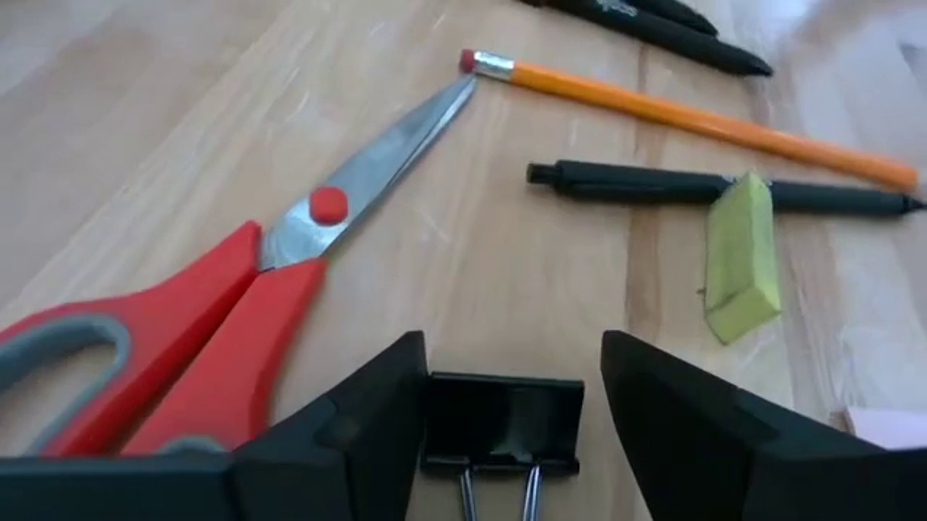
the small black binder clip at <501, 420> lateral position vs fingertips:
left 0.3 cm
